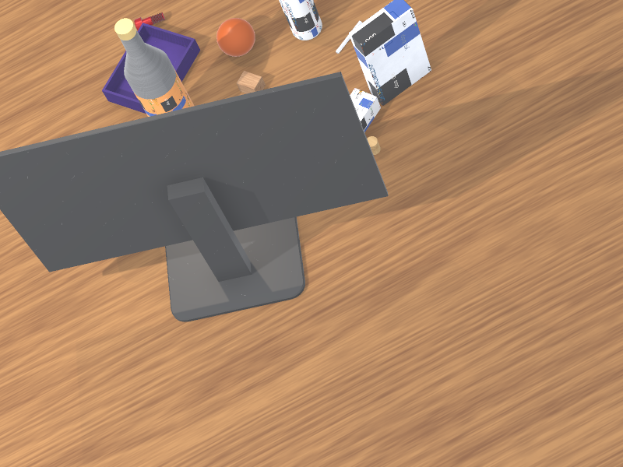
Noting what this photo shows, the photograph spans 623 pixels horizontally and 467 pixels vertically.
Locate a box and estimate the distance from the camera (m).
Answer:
[390, 50], 2.807 m

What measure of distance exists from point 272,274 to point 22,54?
684 mm

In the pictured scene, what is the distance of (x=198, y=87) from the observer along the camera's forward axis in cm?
300.8

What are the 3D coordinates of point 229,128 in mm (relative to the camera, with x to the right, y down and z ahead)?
(-116, -148, 2480)

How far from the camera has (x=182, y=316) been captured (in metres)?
2.791

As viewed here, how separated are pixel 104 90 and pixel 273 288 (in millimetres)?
497

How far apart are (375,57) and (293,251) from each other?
33.4 cm

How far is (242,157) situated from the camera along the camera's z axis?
255.0 cm

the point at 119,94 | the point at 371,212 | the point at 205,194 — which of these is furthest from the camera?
the point at 119,94

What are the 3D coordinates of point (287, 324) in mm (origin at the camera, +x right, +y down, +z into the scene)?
(-37, 142, 2753)

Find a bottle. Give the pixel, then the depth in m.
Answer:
[150, 73], 2.787 m

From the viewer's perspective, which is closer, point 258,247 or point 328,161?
point 328,161

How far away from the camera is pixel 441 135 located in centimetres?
285.2

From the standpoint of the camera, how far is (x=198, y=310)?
2.789 metres

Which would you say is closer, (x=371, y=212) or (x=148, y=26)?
(x=371, y=212)

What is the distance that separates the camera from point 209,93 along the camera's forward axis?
299.6 cm

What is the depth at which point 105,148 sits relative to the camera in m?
2.487

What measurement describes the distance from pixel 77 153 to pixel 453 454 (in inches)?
27.60

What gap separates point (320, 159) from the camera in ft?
8.466
